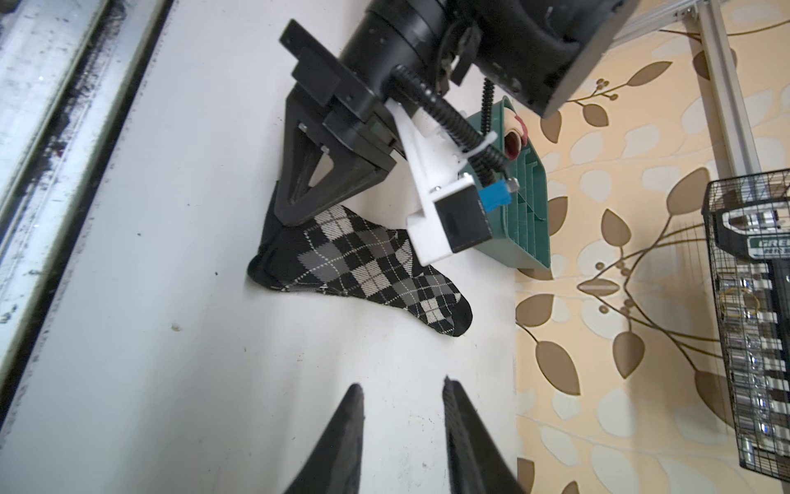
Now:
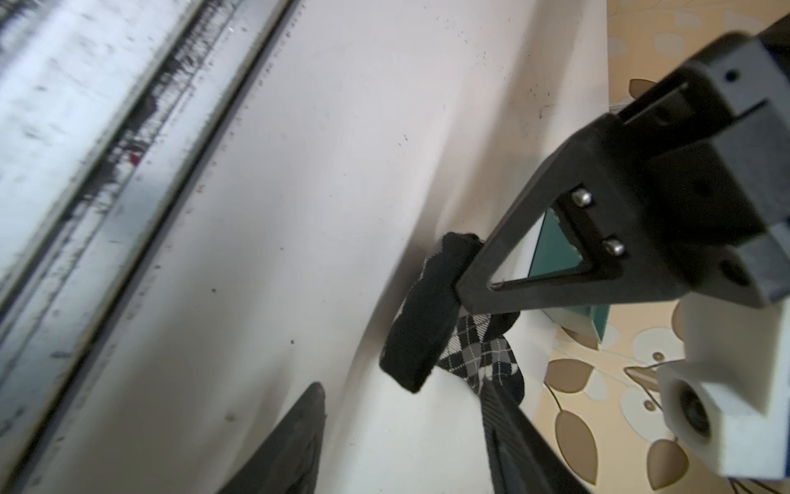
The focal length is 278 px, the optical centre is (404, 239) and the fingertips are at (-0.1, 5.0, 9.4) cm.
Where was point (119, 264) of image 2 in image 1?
[63, 215]
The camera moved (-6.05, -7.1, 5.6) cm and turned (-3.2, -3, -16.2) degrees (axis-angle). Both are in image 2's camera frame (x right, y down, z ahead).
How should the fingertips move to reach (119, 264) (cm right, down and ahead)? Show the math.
Match in image 1: (63, 215)
Lens distortion: small
Without the rotation = (63, 215) rotated by (3.2, 3, 16.2) degrees = (113, 113)
Parallax in y = 113 − 264 = -151 px
Pixels from centre = 113 − 239 = -126 px
Depth = (focal length × move down − pixels from centre × move ahead) ÷ parallax = (278 × (-7.1) − (-126) × 5.6) ÷ (-151) = (-1973.8 − (-705.6)) ÷ (-151) = -1268.2 ÷ (-151) = 8.4 cm
Right of the camera = (x − centre x) × depth ÷ focal length = (119 − 404) × 8.4 ÷ 278 = -8.6 cm
Down from the camera = (y − centre y) × depth ÷ focal length = (264 − 239) × 8.4 ÷ 278 = 0.8 cm
From the fingertips = (right, down, depth) − fingertips = (-8.6, 0.8, 8.4) − (-0.1, 5.0, 9.4) = (-8.5, -4.2, -1.0) cm
Would the fingertips close on that exact spot? no
